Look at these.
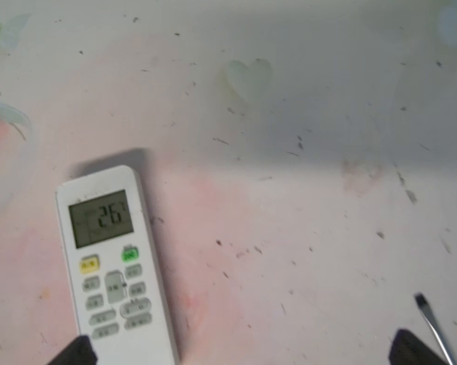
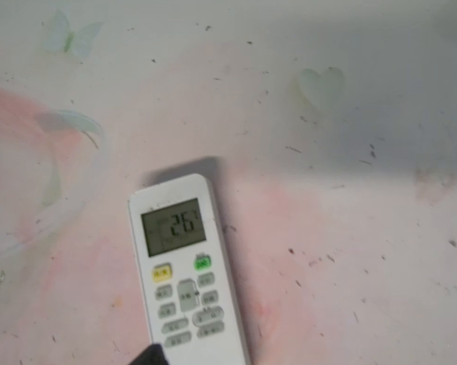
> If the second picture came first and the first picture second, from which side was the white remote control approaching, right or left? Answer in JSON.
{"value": "right"}
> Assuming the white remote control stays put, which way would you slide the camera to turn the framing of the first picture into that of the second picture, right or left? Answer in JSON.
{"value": "left"}
